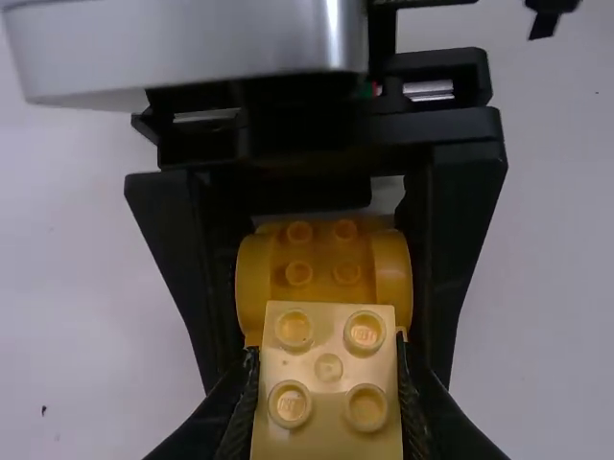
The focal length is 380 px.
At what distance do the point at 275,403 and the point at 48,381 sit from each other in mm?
105

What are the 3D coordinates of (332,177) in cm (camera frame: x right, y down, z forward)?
(0.6, -2.1, 13.9)

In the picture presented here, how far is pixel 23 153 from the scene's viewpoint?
0.20 m

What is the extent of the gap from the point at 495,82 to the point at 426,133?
144 millimetres

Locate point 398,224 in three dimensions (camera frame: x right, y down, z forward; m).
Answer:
(0.030, -0.003, 0.134)

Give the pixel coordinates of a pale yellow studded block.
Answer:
(328, 357)

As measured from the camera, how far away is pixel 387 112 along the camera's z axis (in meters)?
0.10

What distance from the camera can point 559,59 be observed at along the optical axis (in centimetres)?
21.1

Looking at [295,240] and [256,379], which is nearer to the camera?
[256,379]

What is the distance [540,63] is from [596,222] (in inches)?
4.27

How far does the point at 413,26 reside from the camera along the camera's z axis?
0.775ft

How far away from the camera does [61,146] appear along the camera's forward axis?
196 mm

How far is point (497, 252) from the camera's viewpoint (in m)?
0.15

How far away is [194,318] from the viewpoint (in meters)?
0.11

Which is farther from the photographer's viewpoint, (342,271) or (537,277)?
(537,277)

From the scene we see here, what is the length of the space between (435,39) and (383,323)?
0.20 meters

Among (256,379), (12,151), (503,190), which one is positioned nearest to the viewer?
(256,379)

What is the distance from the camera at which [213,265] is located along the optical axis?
0.10 m
